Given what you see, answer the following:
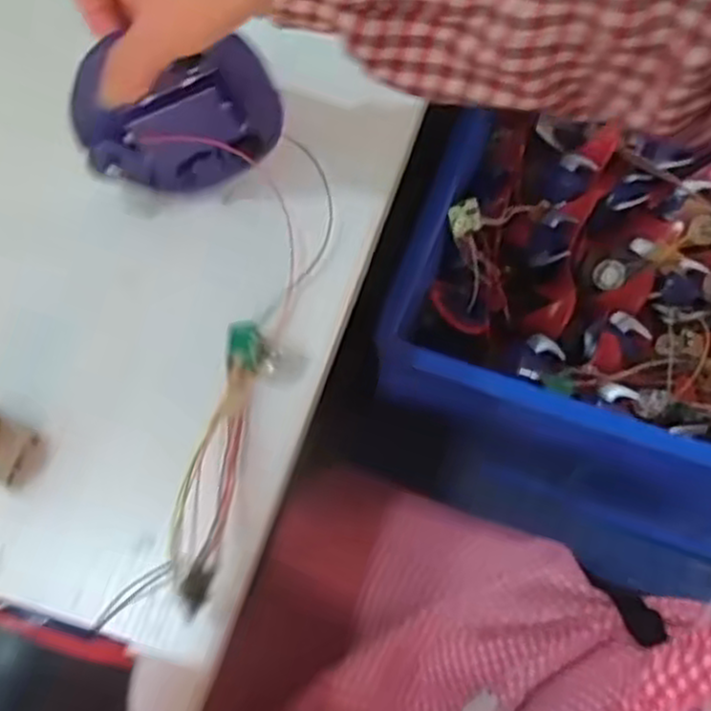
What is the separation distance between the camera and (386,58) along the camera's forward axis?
34.2 centimetres

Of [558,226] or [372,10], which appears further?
[558,226]

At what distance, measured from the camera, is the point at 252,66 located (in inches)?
15.79

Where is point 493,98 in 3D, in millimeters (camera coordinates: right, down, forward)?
(60, -114, 348)

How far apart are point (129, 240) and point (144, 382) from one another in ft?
0.279

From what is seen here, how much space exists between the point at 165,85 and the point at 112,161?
53mm

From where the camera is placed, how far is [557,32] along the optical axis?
12.40 inches

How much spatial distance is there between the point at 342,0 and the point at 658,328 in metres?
0.493

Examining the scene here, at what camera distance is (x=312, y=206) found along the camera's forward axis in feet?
1.457

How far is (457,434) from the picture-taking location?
0.730 metres

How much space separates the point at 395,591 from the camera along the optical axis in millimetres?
550

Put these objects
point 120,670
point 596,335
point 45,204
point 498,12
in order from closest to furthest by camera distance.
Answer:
point 120,670
point 498,12
point 45,204
point 596,335

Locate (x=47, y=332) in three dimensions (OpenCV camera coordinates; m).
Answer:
(-0.178, -0.014, 0.433)

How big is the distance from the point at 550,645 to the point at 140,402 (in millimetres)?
297

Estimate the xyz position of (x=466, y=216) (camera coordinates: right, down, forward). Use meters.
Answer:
(0.091, -0.116, 0.649)

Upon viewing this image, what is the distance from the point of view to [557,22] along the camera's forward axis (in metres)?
0.311

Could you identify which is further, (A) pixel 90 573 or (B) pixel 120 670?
(A) pixel 90 573

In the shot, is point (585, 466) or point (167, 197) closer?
point (167, 197)

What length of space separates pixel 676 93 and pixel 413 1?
0.112 meters

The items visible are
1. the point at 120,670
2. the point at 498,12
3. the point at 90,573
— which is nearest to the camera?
the point at 120,670

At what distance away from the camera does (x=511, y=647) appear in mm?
502

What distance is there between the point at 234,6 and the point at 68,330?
0.683ft

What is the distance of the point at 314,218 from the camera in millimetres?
445
